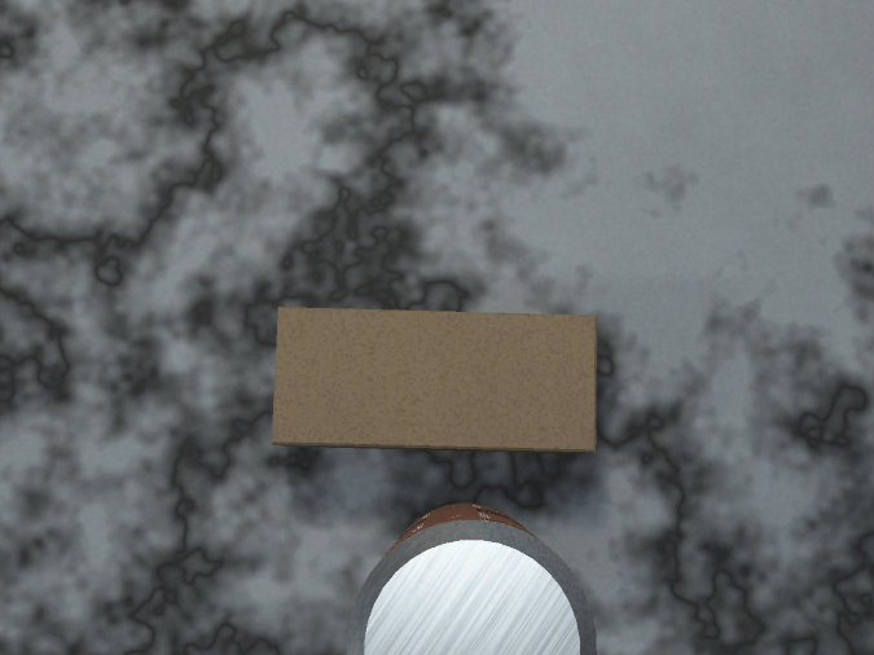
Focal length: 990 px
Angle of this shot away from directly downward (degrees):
9°
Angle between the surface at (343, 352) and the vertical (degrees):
90°
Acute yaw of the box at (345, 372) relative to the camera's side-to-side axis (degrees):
2°
